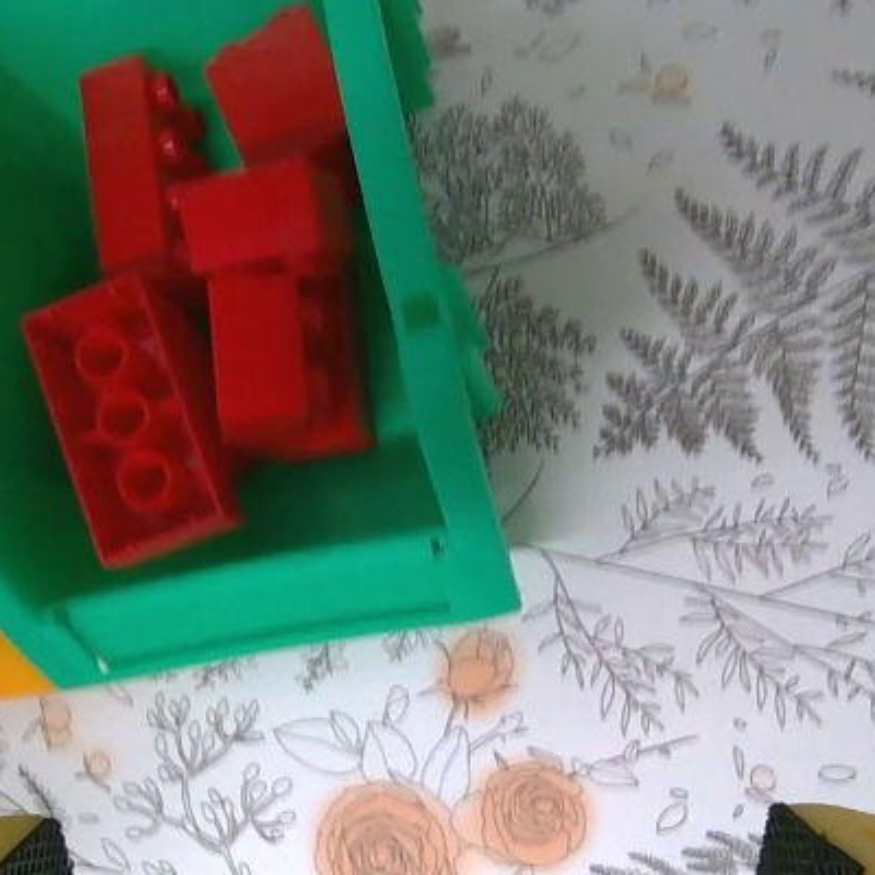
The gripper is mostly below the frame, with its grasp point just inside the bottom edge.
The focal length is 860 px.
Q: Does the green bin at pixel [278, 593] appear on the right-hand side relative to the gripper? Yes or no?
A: no
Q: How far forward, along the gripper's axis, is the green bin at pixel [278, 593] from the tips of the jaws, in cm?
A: ~10.0cm
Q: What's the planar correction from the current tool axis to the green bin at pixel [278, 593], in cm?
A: left: 2.9cm; down: 2.5cm
